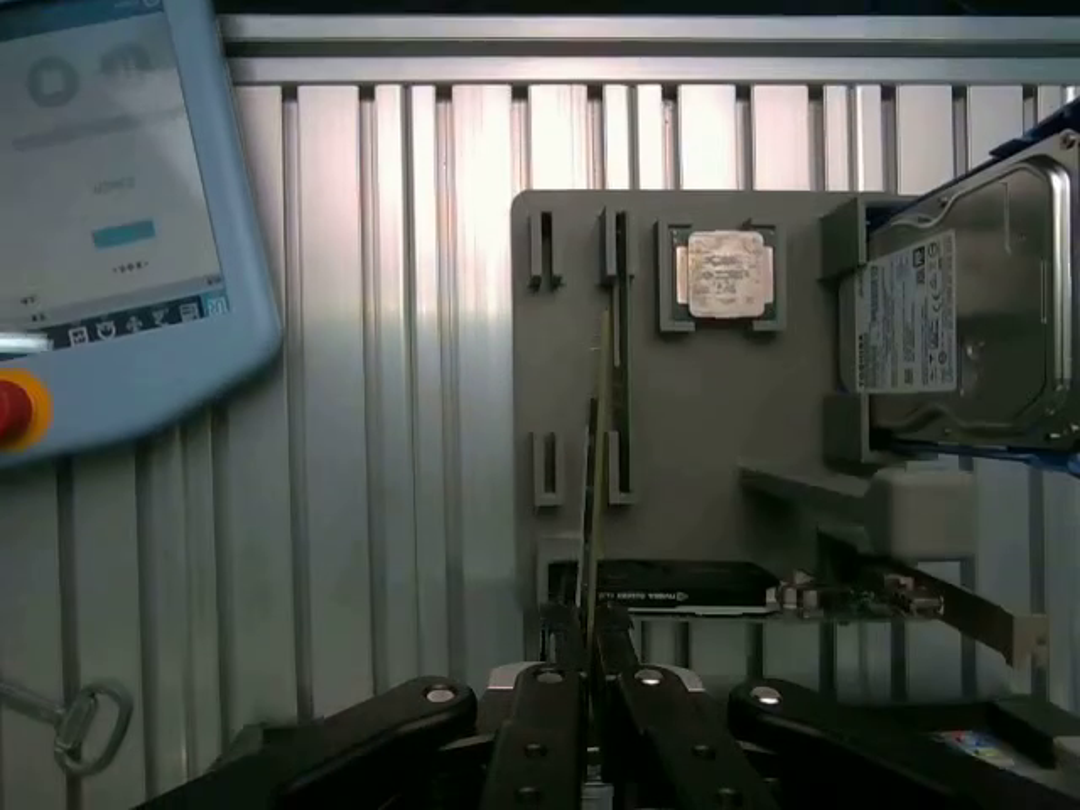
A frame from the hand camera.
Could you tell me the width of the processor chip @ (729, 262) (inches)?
1.7in
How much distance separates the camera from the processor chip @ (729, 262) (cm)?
33.2cm
